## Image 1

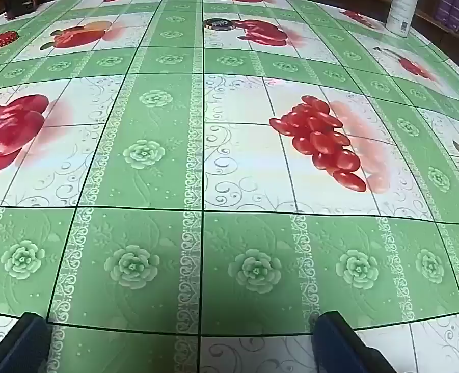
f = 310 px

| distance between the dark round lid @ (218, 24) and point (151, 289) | 31.5 cm. |
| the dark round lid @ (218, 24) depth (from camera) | 33.1 cm. |
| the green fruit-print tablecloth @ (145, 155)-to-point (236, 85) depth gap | 6.3 cm. |
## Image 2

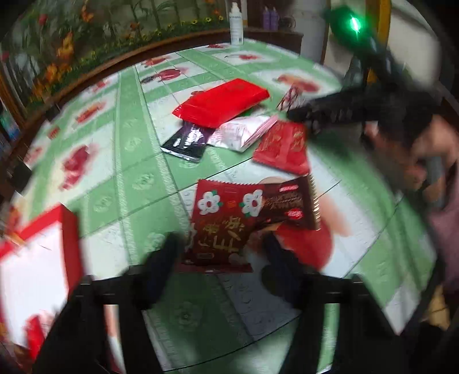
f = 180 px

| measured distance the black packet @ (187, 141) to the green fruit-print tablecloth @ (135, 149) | 7.1 cm. |
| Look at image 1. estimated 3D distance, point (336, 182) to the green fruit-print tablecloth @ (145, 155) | 10.7 cm. |
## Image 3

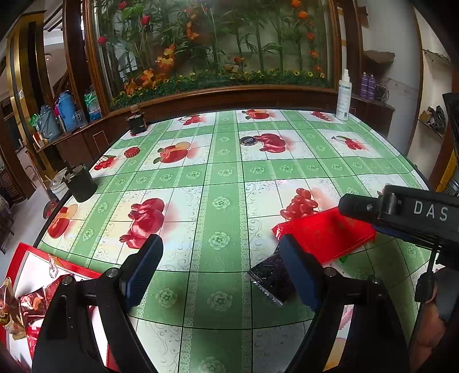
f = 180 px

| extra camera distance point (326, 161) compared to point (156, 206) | 4.2 cm. |
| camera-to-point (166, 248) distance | 18.8 cm. |
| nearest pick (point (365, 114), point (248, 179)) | Point (248, 179). |
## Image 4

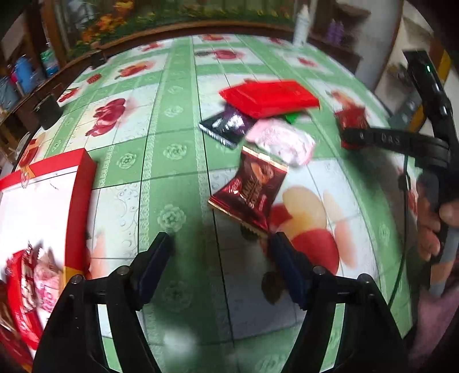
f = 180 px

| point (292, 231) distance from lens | 12.7 cm. |
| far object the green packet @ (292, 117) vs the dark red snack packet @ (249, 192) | The green packet. |
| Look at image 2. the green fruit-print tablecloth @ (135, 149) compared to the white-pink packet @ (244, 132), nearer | The white-pink packet. |
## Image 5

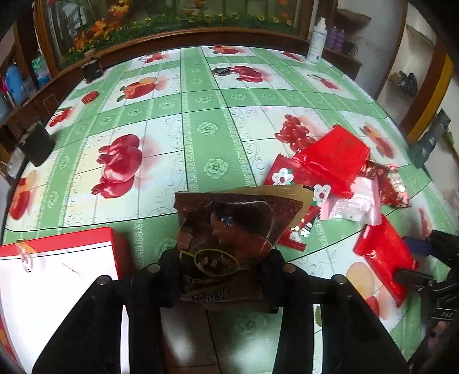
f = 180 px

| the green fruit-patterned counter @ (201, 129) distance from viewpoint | 19.5 cm. |
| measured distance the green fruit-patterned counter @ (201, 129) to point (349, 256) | 20.4 cm. |
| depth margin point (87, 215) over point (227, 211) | 4.2 cm. |
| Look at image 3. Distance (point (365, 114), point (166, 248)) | 148.5 cm. |
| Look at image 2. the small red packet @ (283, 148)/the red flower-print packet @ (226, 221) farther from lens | The small red packet. |
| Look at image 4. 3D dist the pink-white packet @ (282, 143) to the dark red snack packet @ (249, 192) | 6.3 cm. |
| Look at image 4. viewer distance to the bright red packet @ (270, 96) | 16.2 cm. |
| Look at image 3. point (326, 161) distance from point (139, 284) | 33.3 cm. |
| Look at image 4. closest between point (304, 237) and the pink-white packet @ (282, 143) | Point (304, 237). |
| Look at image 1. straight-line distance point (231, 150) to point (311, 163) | 4.7 cm. |
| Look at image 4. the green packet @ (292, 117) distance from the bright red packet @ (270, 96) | 4.3 cm. |
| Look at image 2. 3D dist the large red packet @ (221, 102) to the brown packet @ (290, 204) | 12.6 cm. |
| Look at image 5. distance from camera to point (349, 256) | 12.1 cm. |
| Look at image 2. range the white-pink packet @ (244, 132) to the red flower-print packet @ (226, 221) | 8.6 cm. |
